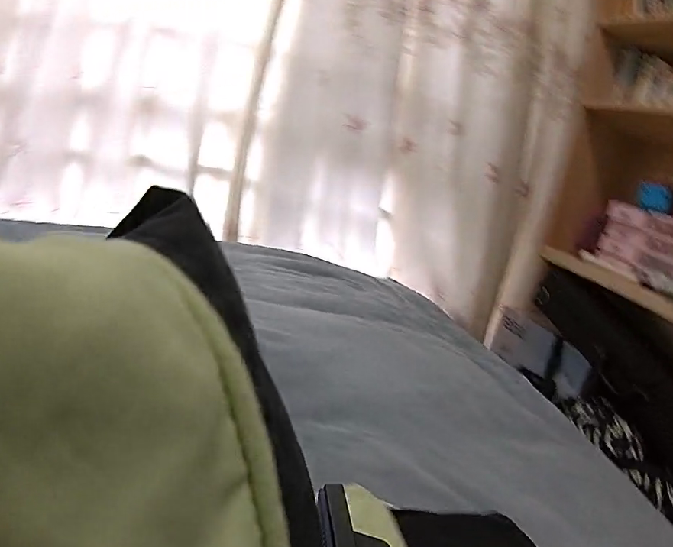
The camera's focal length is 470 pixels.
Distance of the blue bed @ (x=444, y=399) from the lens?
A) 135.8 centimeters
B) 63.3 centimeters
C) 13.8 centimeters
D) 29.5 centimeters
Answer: B) 63.3 centimeters
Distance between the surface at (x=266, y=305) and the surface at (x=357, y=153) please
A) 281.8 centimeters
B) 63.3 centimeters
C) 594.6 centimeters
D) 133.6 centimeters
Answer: B) 63.3 centimeters
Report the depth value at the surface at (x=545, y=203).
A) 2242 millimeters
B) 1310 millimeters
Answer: B) 1310 millimeters
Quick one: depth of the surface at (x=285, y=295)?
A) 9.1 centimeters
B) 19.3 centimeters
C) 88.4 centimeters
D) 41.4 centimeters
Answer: C) 88.4 centimeters
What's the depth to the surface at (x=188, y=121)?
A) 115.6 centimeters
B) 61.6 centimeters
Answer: A) 115.6 centimeters
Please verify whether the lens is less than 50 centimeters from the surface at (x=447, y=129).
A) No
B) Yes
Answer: A) No
